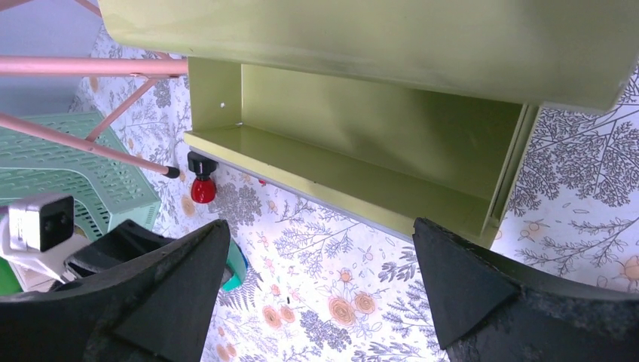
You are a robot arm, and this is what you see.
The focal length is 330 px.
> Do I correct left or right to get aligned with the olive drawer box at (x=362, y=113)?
Right
